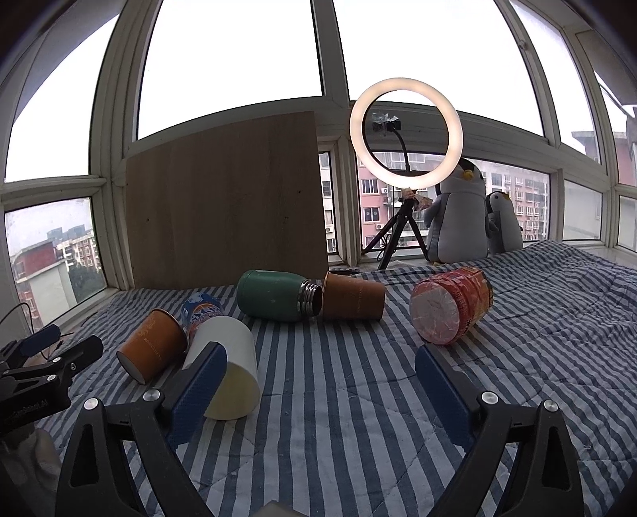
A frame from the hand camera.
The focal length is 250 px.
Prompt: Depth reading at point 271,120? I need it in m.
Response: 0.498 m

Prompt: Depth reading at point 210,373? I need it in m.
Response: 0.093 m

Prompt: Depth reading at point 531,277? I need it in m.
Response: 0.418 m

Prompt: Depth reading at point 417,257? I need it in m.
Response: 0.662 m

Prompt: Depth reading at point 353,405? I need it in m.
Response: 0.206 m

